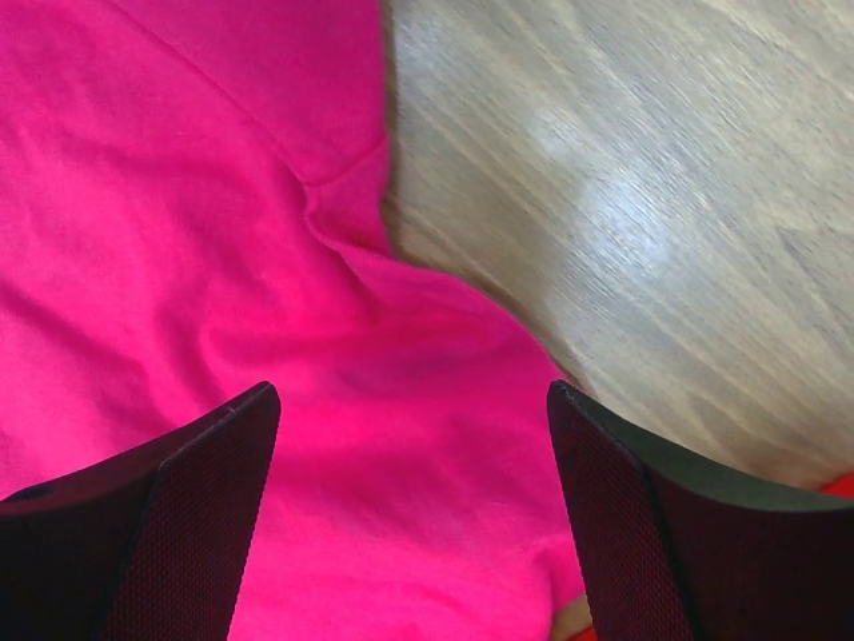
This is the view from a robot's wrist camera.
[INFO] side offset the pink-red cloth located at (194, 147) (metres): left 0.071
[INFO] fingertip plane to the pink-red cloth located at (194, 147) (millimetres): 73
